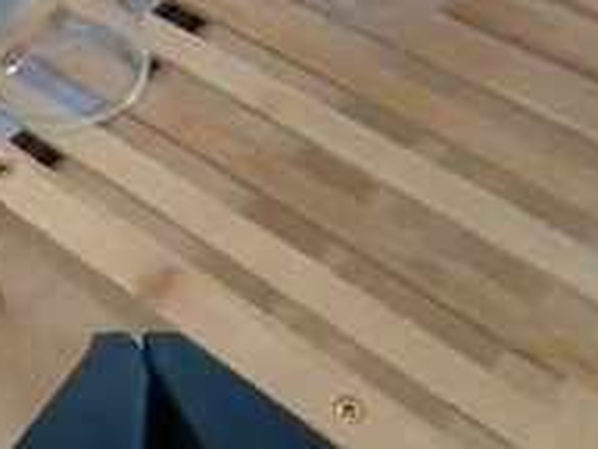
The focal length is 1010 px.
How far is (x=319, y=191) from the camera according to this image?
338 millimetres

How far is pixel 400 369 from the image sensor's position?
0.304 metres

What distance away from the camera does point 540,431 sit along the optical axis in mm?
298

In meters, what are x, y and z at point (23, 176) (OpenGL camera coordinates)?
(-0.094, 0.016, -0.335)

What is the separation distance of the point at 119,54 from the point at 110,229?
0.067 metres

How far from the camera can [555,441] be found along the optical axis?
297mm

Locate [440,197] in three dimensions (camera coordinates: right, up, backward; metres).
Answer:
(0.042, 0.009, -0.338)

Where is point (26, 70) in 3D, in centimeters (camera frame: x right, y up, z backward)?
(-9.5, 5.4, -34.2)

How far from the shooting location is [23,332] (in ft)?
1.590

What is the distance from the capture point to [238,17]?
0.380m

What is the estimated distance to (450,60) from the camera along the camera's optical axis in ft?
1.220

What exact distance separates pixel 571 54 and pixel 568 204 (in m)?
0.064

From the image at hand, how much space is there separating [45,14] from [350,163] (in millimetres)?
112

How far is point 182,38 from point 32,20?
66 mm

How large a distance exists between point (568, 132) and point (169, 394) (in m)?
0.293

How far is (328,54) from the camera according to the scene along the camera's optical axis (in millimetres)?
373

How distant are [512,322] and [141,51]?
0.153m

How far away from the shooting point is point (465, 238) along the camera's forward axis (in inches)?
13.36
